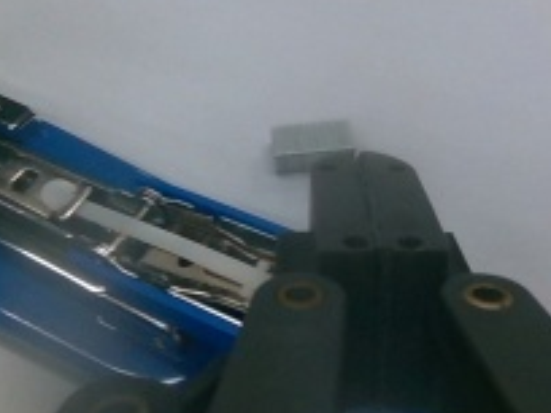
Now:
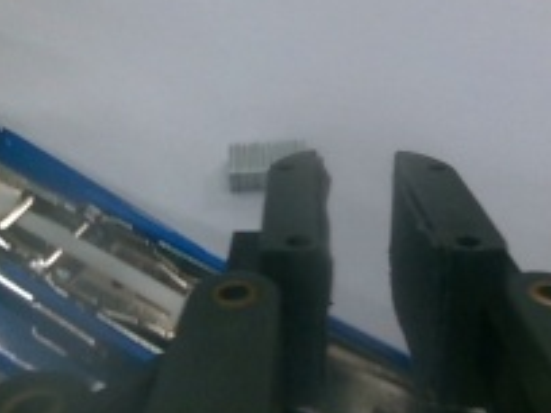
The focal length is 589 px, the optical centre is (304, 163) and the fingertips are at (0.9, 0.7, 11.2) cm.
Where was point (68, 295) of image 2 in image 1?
[136, 275]
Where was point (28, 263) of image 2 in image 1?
[92, 248]
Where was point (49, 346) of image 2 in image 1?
[117, 333]
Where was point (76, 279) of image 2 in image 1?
[142, 261]
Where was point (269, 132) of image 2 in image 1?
[304, 114]
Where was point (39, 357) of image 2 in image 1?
[106, 346]
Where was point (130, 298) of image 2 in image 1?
[199, 274]
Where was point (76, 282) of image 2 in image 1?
[142, 263]
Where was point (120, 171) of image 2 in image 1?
[159, 158]
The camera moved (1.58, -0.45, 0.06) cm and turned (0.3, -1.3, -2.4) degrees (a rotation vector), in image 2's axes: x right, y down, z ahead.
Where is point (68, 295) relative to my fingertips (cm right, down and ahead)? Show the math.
Same point in image 1: (136, 275)
Lens distortion: small
Corrected for the turn = (136, 275) rotated by (-0.3, 1.3, 2.4) degrees = (146, 271)
Disparity in x = 146 - 68 = 78 px
Pixels from centre = 146 - 304 = -158 px
Depth = (focal length × move right - pixels from centre × move ahead) / disparity = (589 × 1.58 - (-158) × 0.06) / 78 = (930.62 - (-9.48)) / 78 = 940.1 / 78 = 12.1 cm
Right of the camera = (x - centre x) × depth / focal length = (68 - 304) × 12.1 / 589 = -4.8 cm
Down from the camera = (y - centre y) × depth / focal length = (295 - 163) × 12.1 / 589 = 2.7 cm
Offset = (right, down, depth) - fingertips = (-4.8, 2.7, 12.1) - (0.9, 0.7, 11.2) = (-5.7, 2.0, 0.9) cm
Would the fingertips close on that exact spot? no
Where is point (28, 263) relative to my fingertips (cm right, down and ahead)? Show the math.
Same point in image 1: (92, 248)
Lens distortion: small
Corrected for the turn = (92, 248) rotated by (-0.3, 1.3, 2.4) degrees = (103, 242)
Disparity in x = 103 - 28 = 75 px
Pixels from centre = 103 - 304 = -201 px
Depth = (focal length × move right - pixels from centre × move ahead) / disparity = (589 × 1.58 - (-201) × 0.06) / 75 = (930.62 - (-12.06)) / 75 = 942.68 / 75 = 12.6 cm
Right of the camera = (x - centre x) × depth / focal length = (28 - 304) × 12.6 / 589 = -5.9 cm
Down from the camera = (y - centre y) × depth / focal length = (263 - 163) × 12.6 / 589 = 2.1 cm
Offset = (right, down, depth) - fingertips = (-5.9, 2.1, 12.6) - (0.9, 0.7, 11.2) = (-6.8, 1.4, 1.4) cm
Would the fingertips close on that exact spot? no
